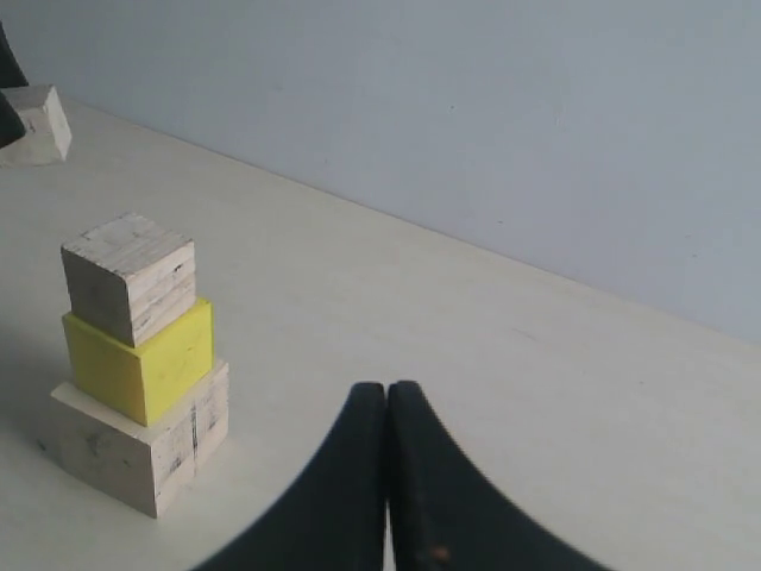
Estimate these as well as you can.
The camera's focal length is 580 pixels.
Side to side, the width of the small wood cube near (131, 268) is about 2.9 in.
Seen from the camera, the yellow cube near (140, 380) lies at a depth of 13.4 in.
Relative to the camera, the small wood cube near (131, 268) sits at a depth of 12.3 in.
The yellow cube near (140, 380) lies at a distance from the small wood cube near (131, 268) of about 2.8 in.
